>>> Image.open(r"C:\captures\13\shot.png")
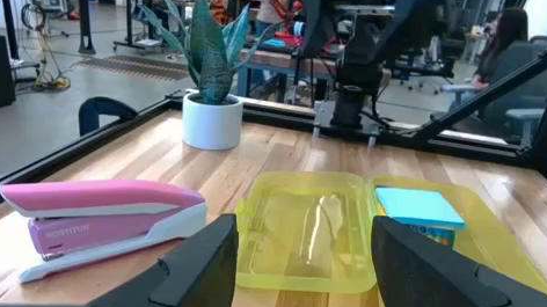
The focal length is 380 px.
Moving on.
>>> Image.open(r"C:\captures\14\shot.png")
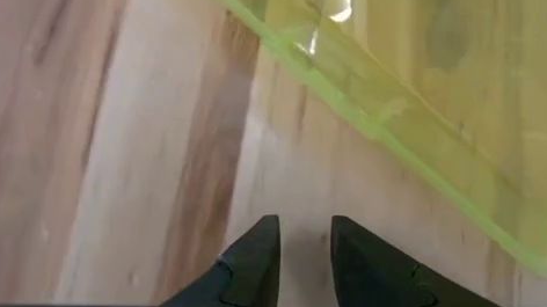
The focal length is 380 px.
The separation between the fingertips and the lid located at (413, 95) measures 6cm.
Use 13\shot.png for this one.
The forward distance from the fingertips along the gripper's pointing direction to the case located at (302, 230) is 28cm.
